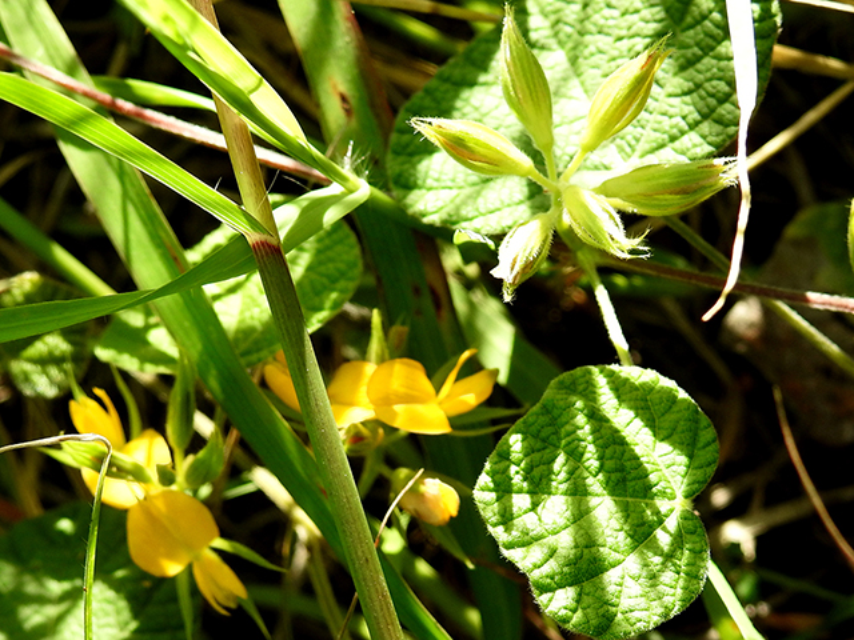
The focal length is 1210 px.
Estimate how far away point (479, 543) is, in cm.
12.9
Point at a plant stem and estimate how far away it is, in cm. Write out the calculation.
Location: (599, 295)
Opposite edges: (559, 224), (630, 366)
Span in pixels = sqrt((630 - 559)**2 + (366 - 224)**2) = 159 px
True span ~ 1.6 cm
Depth = focal length * true span / span in pixels = 1210 * 1.6 / 159 = 12.2 cm
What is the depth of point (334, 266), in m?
0.127
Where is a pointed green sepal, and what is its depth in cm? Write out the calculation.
Location: (526, 86)
Opposite edges: (506, 8), (546, 154)
Span in pixels = sqrt((546 - 506)**2 + (154 - 8)**2) = 151 px
True span ~ 1.4 cm
Depth = focal length * true span / span in pixels = 1210 * 1.4 / 151 = 11.2 cm
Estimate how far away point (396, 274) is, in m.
0.132
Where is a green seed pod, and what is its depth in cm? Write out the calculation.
Location: (669, 186)
Opposite edges: (597, 192), (735, 175)
Span in pixels = sqrt((735 - 597)**2 + (192 - 175)**2) = 139 px
True span ~ 1.2 cm
Depth = focal length * true span / span in pixels = 1210 * 1.2 / 139 = 10.4 cm
